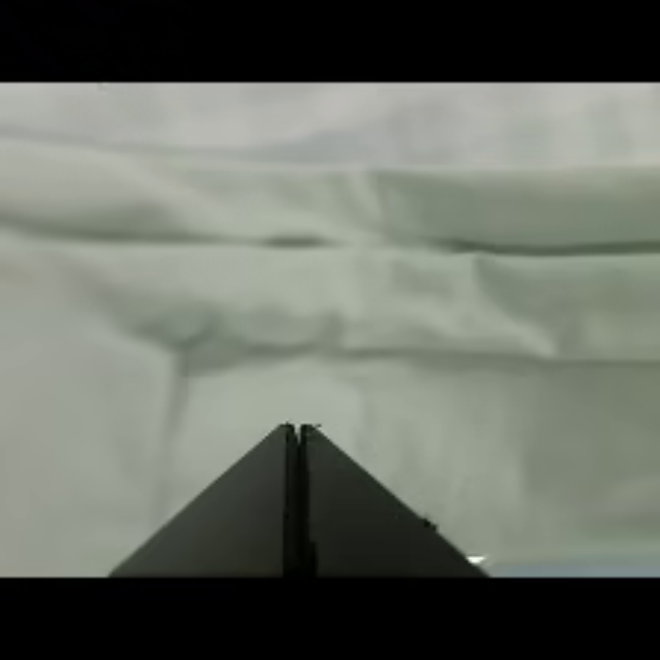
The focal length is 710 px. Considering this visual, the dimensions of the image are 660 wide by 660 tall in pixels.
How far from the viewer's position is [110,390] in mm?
261

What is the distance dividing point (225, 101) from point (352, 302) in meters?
0.10

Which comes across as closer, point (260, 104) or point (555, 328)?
point (260, 104)

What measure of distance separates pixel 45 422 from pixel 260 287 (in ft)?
0.33

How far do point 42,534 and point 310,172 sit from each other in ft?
0.60

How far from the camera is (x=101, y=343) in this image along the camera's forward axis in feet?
0.85

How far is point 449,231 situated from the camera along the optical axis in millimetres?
360

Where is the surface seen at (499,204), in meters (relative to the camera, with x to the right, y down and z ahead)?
(0.103, -0.074, 0.381)

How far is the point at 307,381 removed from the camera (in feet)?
1.01

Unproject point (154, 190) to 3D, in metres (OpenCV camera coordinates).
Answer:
(-0.059, -0.059, 0.275)

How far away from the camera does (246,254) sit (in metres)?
0.29

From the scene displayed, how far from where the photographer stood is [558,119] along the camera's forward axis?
413 mm

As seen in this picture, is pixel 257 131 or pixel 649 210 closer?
pixel 257 131

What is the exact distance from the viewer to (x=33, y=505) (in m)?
0.24

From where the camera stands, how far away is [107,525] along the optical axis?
258 millimetres

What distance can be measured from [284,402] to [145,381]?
62mm

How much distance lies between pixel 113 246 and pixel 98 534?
0.11m

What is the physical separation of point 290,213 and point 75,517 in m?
0.15

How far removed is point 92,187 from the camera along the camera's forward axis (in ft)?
0.86

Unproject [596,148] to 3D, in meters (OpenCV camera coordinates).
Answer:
(0.176, -0.118, 0.432)
